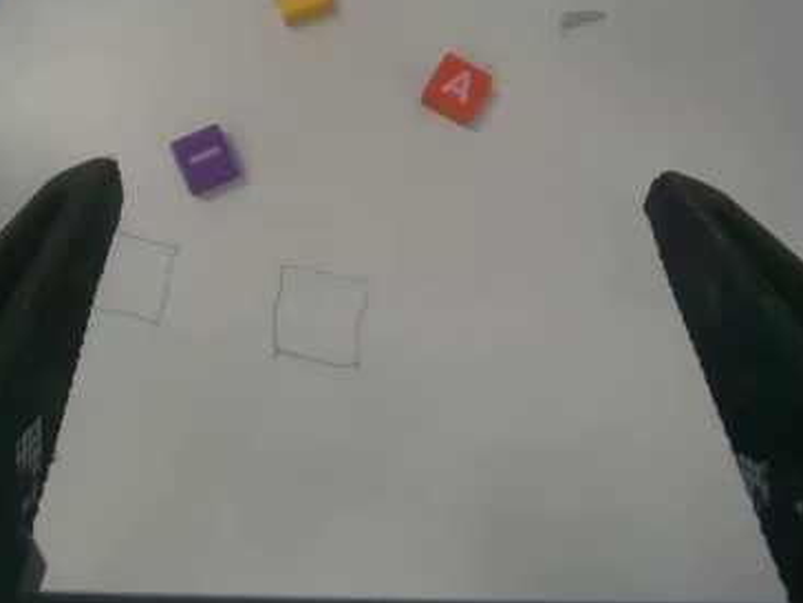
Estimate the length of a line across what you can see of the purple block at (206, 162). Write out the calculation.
Physical span ≈ 3.2 cm
Opposite edges: (195, 132), (216, 186)
Span in the image = √((216 - 195)² + (186 - 132)²) = 58 px
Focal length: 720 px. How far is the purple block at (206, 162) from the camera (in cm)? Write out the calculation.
Depth = focal length × physical span / span in the image = 720 × 3.2 / 58 = 39.7 cm
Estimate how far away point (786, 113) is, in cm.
41.5
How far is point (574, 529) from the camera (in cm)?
37.0
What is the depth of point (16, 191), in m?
0.411
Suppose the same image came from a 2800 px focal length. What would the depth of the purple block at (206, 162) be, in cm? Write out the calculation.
Depth = focal length × physical span / span in the image = 2800 × 3.2 / 58 = 154.5 cm
